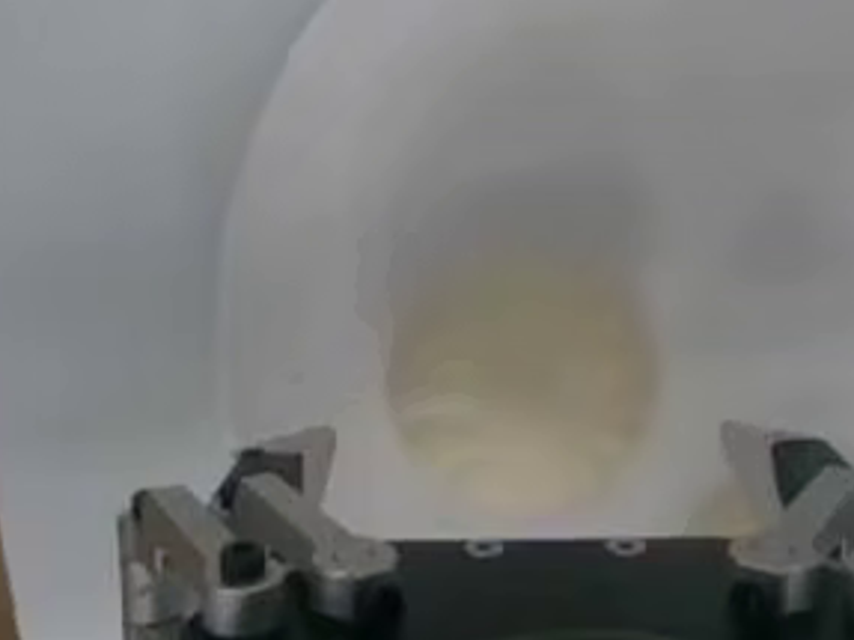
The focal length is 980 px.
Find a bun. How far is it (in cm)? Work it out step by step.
Location: (519, 373)
Endpoints: (401, 349), (648, 418)
Size in pixels = √((648 - 401)² + (418 - 349)²) = 256 px
Real size ≈ 8.0 cm
Depth = focal length · real size / size in pixels = 980 · 8.0 / 256 = 30.6 cm
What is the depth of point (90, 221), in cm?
31.4
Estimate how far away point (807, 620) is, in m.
0.14
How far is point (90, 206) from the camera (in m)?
0.31
